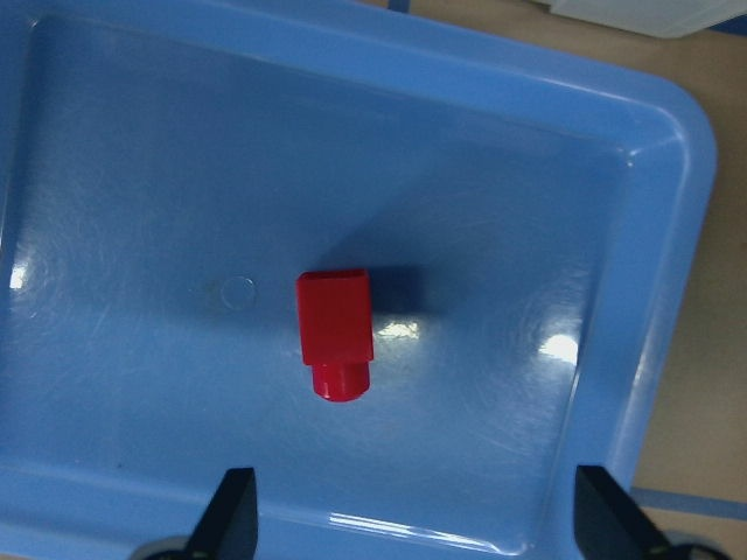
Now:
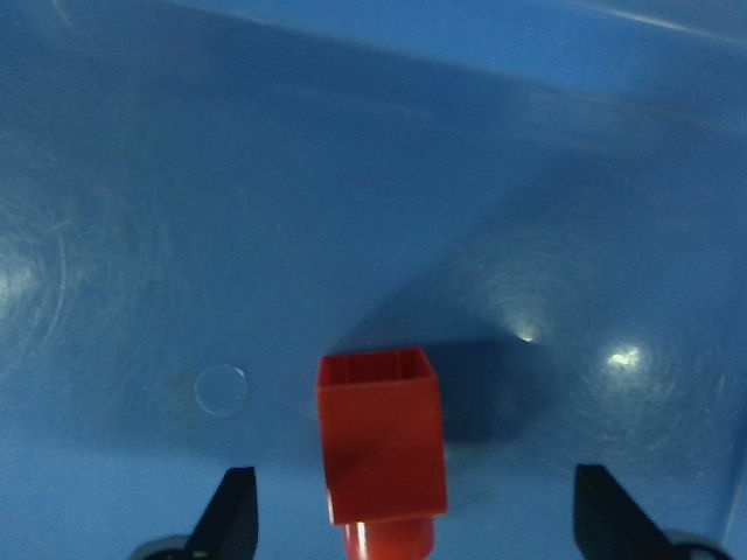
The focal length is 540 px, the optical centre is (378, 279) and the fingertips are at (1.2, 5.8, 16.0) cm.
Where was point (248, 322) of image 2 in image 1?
[255, 250]
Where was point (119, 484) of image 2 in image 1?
[171, 350]
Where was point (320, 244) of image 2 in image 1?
[303, 201]
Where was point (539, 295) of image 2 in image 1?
[448, 237]
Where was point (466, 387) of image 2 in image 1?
[397, 295]
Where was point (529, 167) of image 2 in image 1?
[445, 155]
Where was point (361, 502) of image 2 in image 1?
[320, 350]
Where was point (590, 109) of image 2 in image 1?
[490, 121]
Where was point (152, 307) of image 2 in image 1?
[195, 238]
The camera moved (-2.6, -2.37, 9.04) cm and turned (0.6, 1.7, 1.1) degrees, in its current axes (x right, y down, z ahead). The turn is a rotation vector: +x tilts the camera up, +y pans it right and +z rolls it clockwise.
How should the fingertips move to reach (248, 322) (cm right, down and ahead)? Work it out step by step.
Same point in image 1: (255, 250)
Lens distortion: small
With the camera's turn undone = (255, 250) rotated by (-0.6, -1.7, -1.1) degrees = (238, 258)
Disparity in y = 258 - 322 = -64 px
Pixels from centre = 258 - 279 = -21 px
Depth = (focal length * move down - pixels from centre * move ahead) / disparity = (540 * (-2.37) - (-21) * 9.04) / (-64) = (-1279.8 - (-189.84)) / (-64) = -1089.96 / (-64) = 17.0 cm
Right of the camera = (x - centre x) * depth / focal length = (248 - 378) * 17.0 / 540 = -4.1 cm
Down from the camera = (y - centre y) * depth / focal length = (322 - 279) * 17.0 / 540 = 1.4 cm
From the fingertips = (right, down, depth) - fingertips = (-4.1, 1.4, 17.0) - (1.2, 5.8, 16.0) = (-5.3, -4.4, 1.0) cm
Would closing now pinch that exact spot? no
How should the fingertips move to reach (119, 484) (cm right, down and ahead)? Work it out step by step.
Same point in image 1: (171, 350)
Lens distortion: small
With the camera's turn undone = (171, 350) rotated by (-0.6, -1.7, -1.1) degrees = (154, 361)
Disparity in y = 361 - 484 = -123 px
Pixels from centre = 361 - 279 = 82 px
Depth = (focal length * move down - pixels from centre * move ahead) / disparity = (540 * (-2.37) - 82 * 9.04) / (-123) = (-1279.8 - 741.28) / (-123) = -2021.08 / (-123) = 16.4 cm
Right of the camera = (x - centre x) * depth / focal length = (119 - 378) * 16.4 / 540 = -7.9 cm
Down from the camera = (y - centre y) * depth / focal length = (484 - 279) * 16.4 / 540 = 6.2 cm
From the fingertips = (right, down, depth) - fingertips = (-7.9, 6.2, 16.4) - (1.2, 5.8, 16.0) = (-9.1, 0.4, 0.4) cm
Would closing now pinch that exact spot? no
